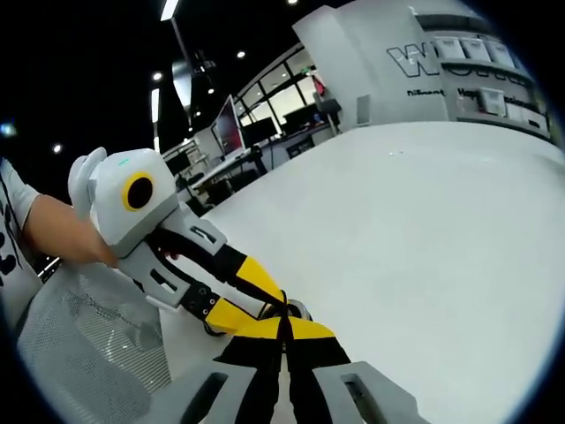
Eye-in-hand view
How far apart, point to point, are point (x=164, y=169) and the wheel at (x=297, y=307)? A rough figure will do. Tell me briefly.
A string stretched from point (x=164, y=169) to the wheel at (x=297, y=307) would measure 14 cm.
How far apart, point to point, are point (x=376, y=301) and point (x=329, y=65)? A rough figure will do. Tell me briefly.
A string stretched from point (x=376, y=301) to point (x=329, y=65) would measure 259 cm.
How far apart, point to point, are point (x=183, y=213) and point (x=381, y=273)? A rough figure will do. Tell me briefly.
A string stretched from point (x=183, y=213) to point (x=381, y=273) would measure 19 cm.
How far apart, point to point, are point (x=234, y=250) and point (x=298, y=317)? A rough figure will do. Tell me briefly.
A string stretched from point (x=234, y=250) to point (x=298, y=317) would measure 7 cm.
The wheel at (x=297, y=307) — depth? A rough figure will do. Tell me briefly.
The wheel at (x=297, y=307) is at a depth of 13 cm.
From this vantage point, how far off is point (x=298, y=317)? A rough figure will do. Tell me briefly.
The range from the camera to point (x=298, y=317) is 13 cm.
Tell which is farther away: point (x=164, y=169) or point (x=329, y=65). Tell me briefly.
Comparing point (x=164, y=169) with point (x=329, y=65), the object at greater depth is point (x=329, y=65).
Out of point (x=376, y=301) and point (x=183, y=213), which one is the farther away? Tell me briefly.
Of point (x=376, y=301) and point (x=183, y=213), the one with the larger depth is point (x=183, y=213).
